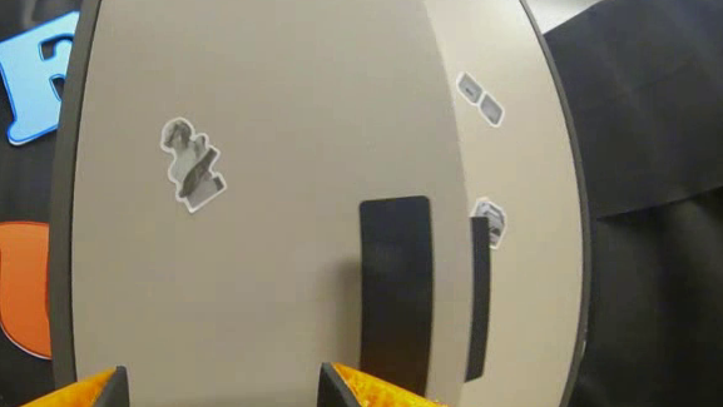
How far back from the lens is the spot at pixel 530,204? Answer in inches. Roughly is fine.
14
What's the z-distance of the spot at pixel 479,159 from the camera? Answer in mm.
336
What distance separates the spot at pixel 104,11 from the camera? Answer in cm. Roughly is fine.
24
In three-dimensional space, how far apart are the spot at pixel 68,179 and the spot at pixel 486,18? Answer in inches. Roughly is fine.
18
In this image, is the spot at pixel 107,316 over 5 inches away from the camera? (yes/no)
yes
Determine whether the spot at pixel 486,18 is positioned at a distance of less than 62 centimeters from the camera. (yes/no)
yes
